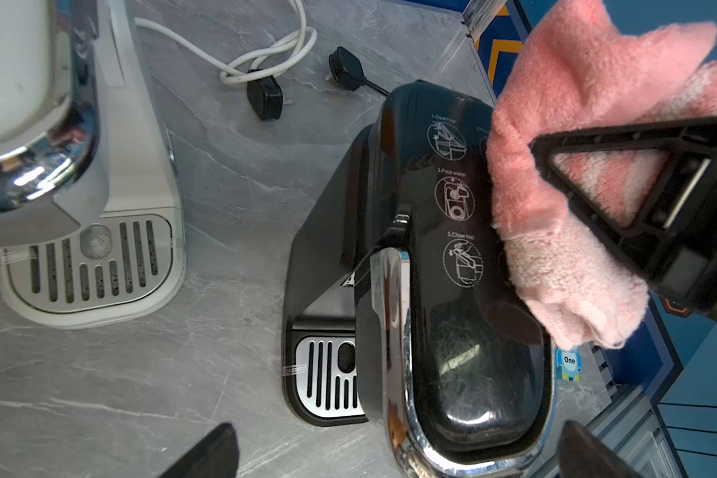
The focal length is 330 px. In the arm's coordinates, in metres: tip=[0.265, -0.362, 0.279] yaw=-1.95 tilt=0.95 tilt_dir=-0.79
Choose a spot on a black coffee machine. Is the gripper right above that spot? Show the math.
Black coffee machine: at (448, 280)
Going straight down, the gripper lands at: (267, 406)
Offset right in the image: about 0.036 m
Offset up in the image: about 0.056 m
Image right, in the arm's axes = (cos(yaw), sin(yaw)) = (cos(-1.95), sin(-1.95)) = (-0.370, -0.929)
Image up, in the arm's axes = (-sin(yaw), cos(yaw)) = (0.929, -0.370)
Move = offset right * image right + offset up * image up = 0.036 * (-0.370, -0.929) + 0.056 * (0.929, -0.370) = (0.039, -0.054) m
Target = tip + move = (0.265, -0.362) + (0.039, -0.054) = (0.304, -0.416) m
Length of the move = sqrt(0.039^2 + (-0.054)^2) = 0.067 m
Lined up (within 0.02 m)? 0.067 >= 0.02, so no
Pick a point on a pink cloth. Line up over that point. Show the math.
Pink cloth: at (575, 178)
Going straight down, the gripper lands at: (267, 406)
Offset right in the image: about 0.093 m
Offset up in the image: about 0.105 m
Image right, in the arm's axes = (cos(yaw), sin(yaw)) = (cos(-1.95), sin(-1.95)) = (-0.370, -0.929)
Image up, in the arm's axes = (-sin(yaw), cos(yaw)) = (0.929, -0.370)
Move = offset right * image right + offset up * image up = 0.093 * (-0.370, -0.929) + 0.105 * (0.929, -0.370) = (0.063, -0.125) m
Target = tip + move = (0.265, -0.362) + (0.063, -0.125) = (0.328, -0.487) m
Length of the move = sqrt(0.063^2 + (-0.125)^2) = 0.140 m
Already lined up (within 0.02 m)? 0.140 >= 0.02, so no
